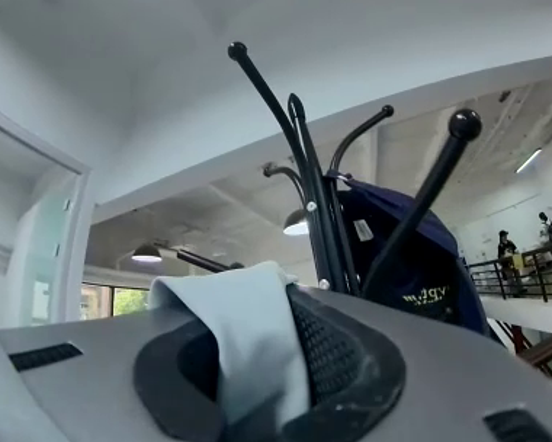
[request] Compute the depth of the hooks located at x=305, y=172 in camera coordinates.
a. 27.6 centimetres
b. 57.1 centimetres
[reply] a.
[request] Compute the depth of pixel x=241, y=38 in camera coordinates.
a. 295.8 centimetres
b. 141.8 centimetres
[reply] b.
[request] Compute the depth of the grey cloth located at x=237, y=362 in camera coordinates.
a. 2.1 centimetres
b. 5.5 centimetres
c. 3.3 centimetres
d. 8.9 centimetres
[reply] d.
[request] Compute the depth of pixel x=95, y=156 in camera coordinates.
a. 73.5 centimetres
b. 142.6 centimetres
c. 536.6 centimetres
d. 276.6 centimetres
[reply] b.
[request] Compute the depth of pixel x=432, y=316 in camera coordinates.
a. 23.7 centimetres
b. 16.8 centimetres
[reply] a.
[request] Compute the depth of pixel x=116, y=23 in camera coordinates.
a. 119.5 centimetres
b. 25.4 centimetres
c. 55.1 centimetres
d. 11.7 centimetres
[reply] a.
